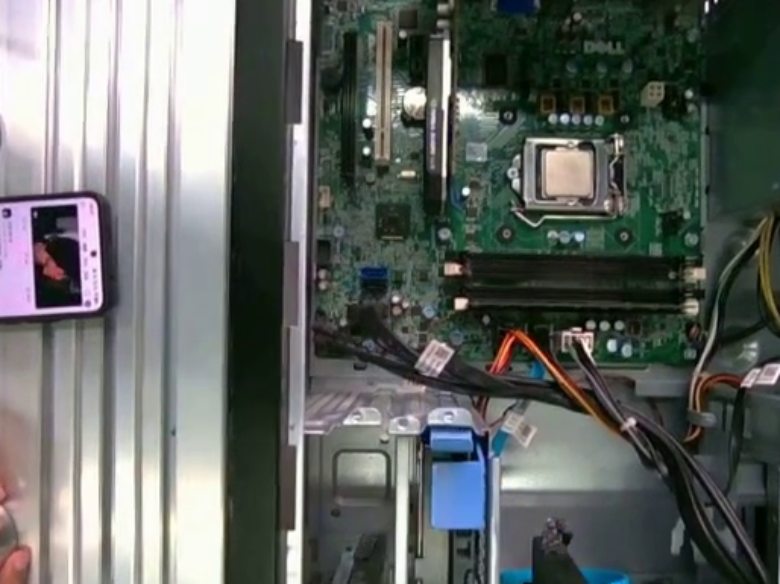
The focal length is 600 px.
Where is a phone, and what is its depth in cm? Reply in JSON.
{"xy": [23, 258], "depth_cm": 37.4}
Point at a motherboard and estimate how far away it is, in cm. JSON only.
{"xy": [509, 163], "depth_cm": 37.7}
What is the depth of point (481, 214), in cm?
37.6
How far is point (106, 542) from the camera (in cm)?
39.0
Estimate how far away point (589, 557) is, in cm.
39.4
